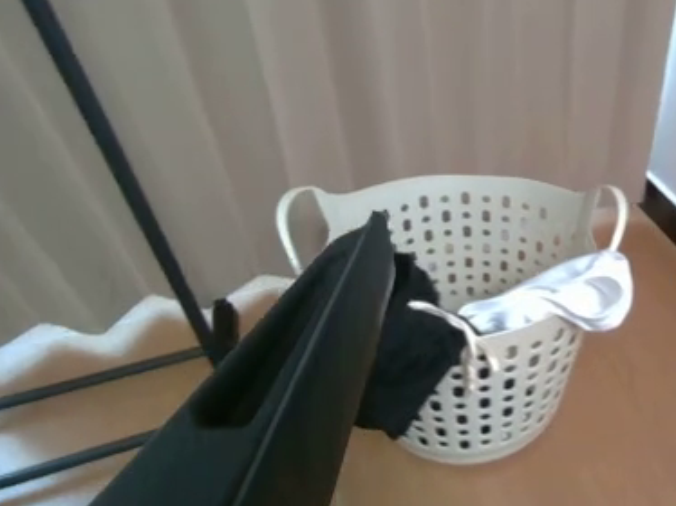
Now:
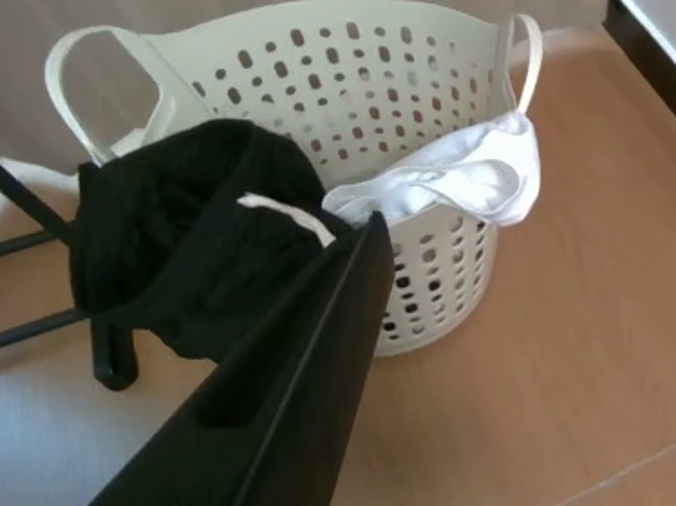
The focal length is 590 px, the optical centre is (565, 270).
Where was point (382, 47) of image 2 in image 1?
[485, 211]
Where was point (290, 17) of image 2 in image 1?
[421, 186]
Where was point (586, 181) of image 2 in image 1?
[635, 325]
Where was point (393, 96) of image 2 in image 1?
[486, 249]
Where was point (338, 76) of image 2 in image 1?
[447, 232]
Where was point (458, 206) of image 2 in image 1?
[568, 314]
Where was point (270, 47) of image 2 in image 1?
[404, 208]
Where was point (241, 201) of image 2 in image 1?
[410, 304]
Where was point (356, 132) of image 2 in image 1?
[451, 278]
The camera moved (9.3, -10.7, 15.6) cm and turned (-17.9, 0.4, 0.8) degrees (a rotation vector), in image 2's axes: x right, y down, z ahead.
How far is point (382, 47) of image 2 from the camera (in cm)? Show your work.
Match in image 1: (485, 211)
Lens distortion: small
Corrected for the turn = (485, 211) rotated by (17.9, -0.4, -0.8) degrees = (471, 13)
Disparity in x = 471 - 382 = 89 px
Pixels from centre = 471 - 565 = -94 px
Depth = (focal length * move right - pixels from centre * move ahead) / disparity = (590 * 9.3 - (-94) * 15.6) / 89 = (5487 - (-1466.4)) / 89 = 6953.4 / 89 = 78.1 cm
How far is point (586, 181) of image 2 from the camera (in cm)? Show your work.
Match in image 1: (635, 325)
Lens distortion: small
Corrected for the turn = (635, 325) rotated by (17.9, -0.4, -0.8) degrees = (632, 137)
Disparity in x = 632 - 586 = 46 px
Pixels from centre = 632 - 565 = 67 px
Depth = (focal length * move right - pixels from centre * move ahead) / disparity = (590 * 9.3 - 67 * 15.6) / 46 = (5487 - 1045.2) / 46 = 4441.8 / 46 = 96.6 cm
